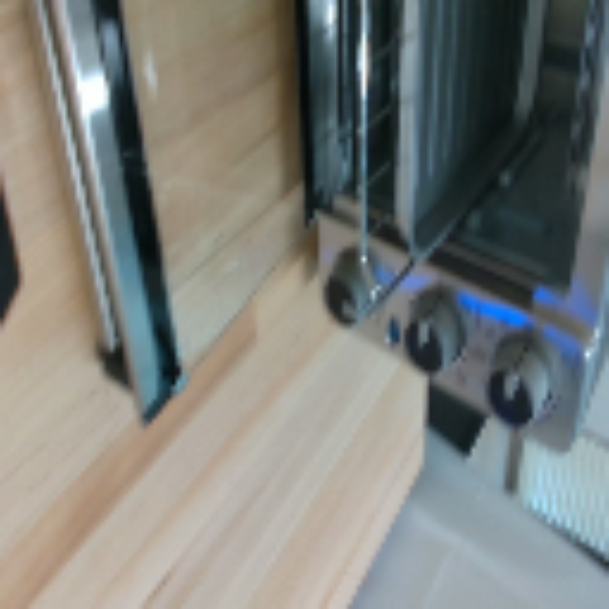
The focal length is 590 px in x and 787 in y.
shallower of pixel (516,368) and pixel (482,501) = pixel (516,368)
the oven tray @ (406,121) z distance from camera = 0.338 meters
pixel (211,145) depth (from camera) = 0.355 meters
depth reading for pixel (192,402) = 0.396 meters
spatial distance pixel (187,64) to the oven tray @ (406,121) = 0.125 meters
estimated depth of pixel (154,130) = 0.319 meters
